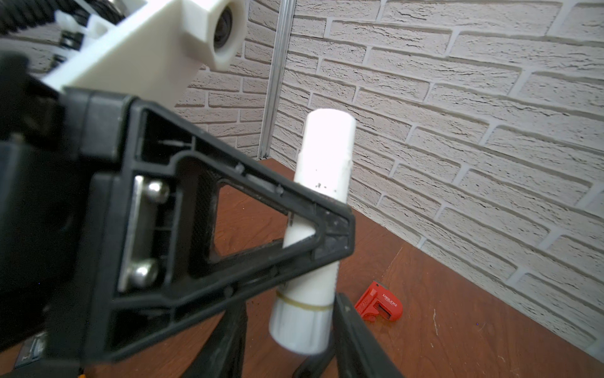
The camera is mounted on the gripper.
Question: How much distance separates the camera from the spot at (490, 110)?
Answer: around 0.429 meters

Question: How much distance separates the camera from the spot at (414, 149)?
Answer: around 0.532 meters

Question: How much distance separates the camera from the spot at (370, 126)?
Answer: around 0.592 meters

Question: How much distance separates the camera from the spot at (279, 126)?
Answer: around 0.816 meters

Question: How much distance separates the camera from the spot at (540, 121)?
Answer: around 0.390 meters

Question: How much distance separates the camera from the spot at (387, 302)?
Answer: around 0.348 meters

